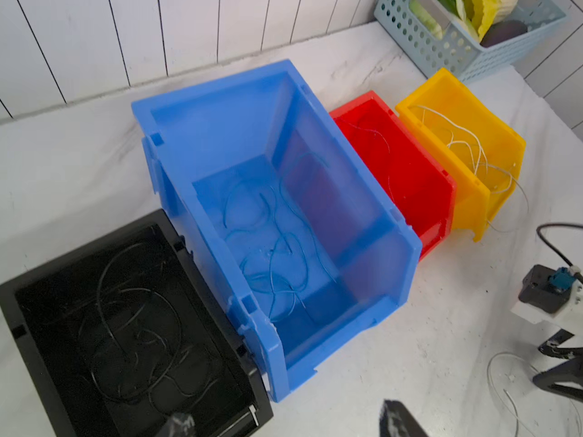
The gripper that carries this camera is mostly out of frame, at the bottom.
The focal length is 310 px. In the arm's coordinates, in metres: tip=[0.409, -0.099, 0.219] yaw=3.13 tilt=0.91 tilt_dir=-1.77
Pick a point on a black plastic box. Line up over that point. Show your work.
Black plastic box: at (159, 372)
Spot straight below the gripper: (218, 404)
Error right in the picture: about -0.053 m
Error up in the picture: about 0.024 m
Picture right, in the arm's axes = (cos(yaw), sin(yaw)) = (cos(3.13), sin(3.13)) = (-1.000, 0.012)
Picture up, in the arm's axes = (-sin(yaw), cos(yaw)) = (-0.012, -1.000)
Move = error right * picture right + error up * picture up = -0.053 * (-1.000, 0.012) + 0.024 * (-0.012, -1.000) = (0.053, -0.025) m
Target = tip + move = (0.409, -0.099) + (0.053, -0.025) = (0.462, -0.124) m
Distance to move = sqrt(0.053^2 + (-0.025)^2) = 0.059 m
Lined up before the move (within 0.02 m)? 0.059 >= 0.02, so no
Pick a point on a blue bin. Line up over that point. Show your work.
Blue bin: at (304, 244)
Spot straight below the gripper: (218, 404)
Error right in the picture: about 0.085 m
Error up in the picture: about 0.151 m
Picture right, in the arm's axes = (cos(yaw), sin(yaw)) = (cos(3.13), sin(3.13)) = (-1.000, 0.012)
Picture up, in the arm's axes = (-sin(yaw), cos(yaw)) = (-0.012, -1.000)
Move = error right * picture right + error up * picture up = 0.085 * (-1.000, 0.012) + 0.151 * (-0.012, -1.000) = (-0.087, -0.150) m
Target = tip + move = (0.409, -0.099) + (-0.087, -0.150) = (0.322, -0.249) m
Distance to move = sqrt((-0.087)^2 + (-0.150)^2) = 0.173 m
Lined up before the move (within 0.02 m)? 0.173 >= 0.02, so no
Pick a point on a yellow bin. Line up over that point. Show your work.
Yellow bin: at (452, 96)
Spot straight below the gripper: (218, 404)
Error right in the picture: about 0.271 m
Error up in the picture: about 0.335 m
Picture right, in the arm's axes = (cos(yaw), sin(yaw)) = (cos(3.13), sin(3.13)) = (-1.000, 0.012)
Picture up, in the arm's axes = (-sin(yaw), cos(yaw)) = (-0.012, -1.000)
Move = error right * picture right + error up * picture up = 0.271 * (-1.000, 0.012) + 0.335 * (-0.012, -1.000) = (-0.275, -0.332) m
Target = tip + move = (0.409, -0.099) + (-0.275, -0.332) = (0.134, -0.431) m
Distance to move = sqrt((-0.275)^2 + (-0.332)^2) = 0.431 m
Lined up before the move (within 0.02 m)? 0.431 >= 0.02, so no
